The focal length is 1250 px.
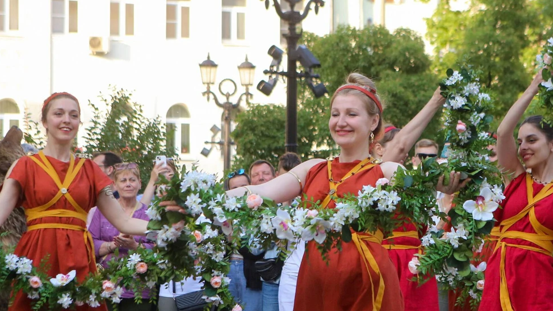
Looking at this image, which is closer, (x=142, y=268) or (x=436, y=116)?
(x=142, y=268)

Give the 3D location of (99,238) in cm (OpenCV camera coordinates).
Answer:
(-163, 76, 1163)

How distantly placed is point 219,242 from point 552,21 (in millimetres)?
23556

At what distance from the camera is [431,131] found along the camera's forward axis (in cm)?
3440

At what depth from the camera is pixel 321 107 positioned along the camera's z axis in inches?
1239

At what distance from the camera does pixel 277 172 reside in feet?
49.5

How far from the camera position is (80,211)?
7.67 m

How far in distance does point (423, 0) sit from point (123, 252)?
3088cm

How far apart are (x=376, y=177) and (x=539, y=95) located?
5.91 feet

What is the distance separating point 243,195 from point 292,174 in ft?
1.37

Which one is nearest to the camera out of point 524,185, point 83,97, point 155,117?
point 524,185

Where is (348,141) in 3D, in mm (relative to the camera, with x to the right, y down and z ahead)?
(376, -76, 6531)

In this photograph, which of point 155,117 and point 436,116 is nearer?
point 155,117

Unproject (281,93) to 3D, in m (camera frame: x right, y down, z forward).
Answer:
(0.18, -2.26, 45.99)

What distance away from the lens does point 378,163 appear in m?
6.62

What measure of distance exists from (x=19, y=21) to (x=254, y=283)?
32.4m

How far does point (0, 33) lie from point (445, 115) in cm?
3687

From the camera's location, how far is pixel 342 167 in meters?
6.57

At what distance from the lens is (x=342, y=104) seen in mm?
6560

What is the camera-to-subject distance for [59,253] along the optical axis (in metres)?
7.51

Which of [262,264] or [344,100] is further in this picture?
[262,264]

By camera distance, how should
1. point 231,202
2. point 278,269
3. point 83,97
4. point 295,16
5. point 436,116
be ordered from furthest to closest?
point 83,97, point 436,116, point 295,16, point 278,269, point 231,202

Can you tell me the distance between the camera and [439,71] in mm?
38276
